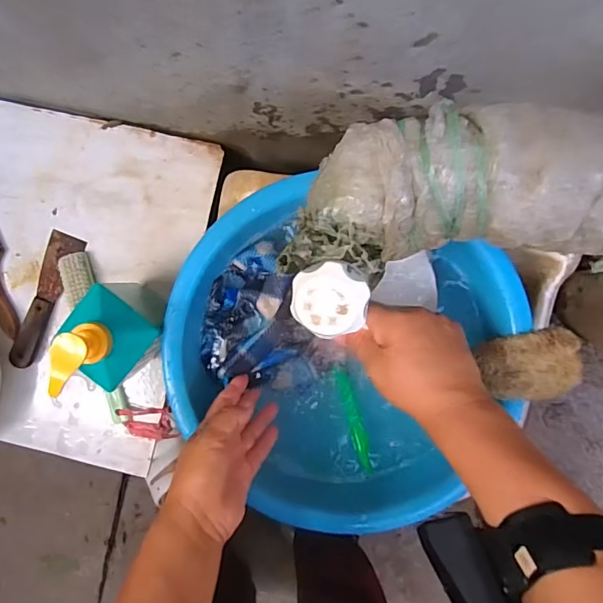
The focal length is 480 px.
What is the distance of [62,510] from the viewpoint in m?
0.982

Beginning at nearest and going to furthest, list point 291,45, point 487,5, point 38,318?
1. point 487,5
2. point 291,45
3. point 38,318

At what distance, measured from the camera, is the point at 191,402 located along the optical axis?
0.468 m

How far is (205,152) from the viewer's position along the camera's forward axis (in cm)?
61.0

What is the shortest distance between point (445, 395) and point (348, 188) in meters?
0.184

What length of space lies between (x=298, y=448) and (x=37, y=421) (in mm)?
362

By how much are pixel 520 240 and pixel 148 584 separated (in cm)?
32.4

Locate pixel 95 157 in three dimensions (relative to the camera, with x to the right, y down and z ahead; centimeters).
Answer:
(-27.4, -18.9, 59.0)

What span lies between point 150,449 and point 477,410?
16.74 inches

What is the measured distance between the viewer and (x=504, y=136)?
268 mm

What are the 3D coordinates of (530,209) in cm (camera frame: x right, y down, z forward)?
(11.1, -4.7, 27.0)

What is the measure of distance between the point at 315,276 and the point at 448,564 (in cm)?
21.3

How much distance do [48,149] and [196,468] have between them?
1.519 feet

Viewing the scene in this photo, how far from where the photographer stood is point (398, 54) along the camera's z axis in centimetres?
29.8

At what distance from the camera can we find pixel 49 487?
3.177ft

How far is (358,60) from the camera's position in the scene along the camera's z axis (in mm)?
315

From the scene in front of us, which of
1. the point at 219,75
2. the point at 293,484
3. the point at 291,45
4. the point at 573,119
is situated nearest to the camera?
the point at 573,119

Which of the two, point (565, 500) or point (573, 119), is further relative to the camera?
point (565, 500)

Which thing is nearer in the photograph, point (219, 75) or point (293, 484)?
point (219, 75)

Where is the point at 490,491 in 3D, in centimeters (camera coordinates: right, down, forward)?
(12.0, 12.8, 35.3)

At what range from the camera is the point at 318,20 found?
10.64 inches

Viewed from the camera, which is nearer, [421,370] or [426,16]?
[426,16]

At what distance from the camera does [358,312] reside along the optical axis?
0.900ft
